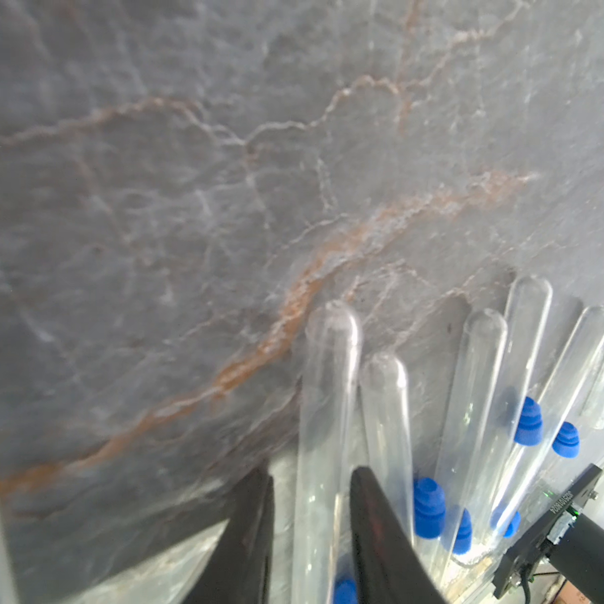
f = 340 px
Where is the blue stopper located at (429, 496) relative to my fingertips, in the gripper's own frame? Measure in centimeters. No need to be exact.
5 right, 4 down, 2 forward
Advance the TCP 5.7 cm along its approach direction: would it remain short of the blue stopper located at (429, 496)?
no
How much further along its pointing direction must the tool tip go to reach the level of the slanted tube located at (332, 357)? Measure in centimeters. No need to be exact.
1
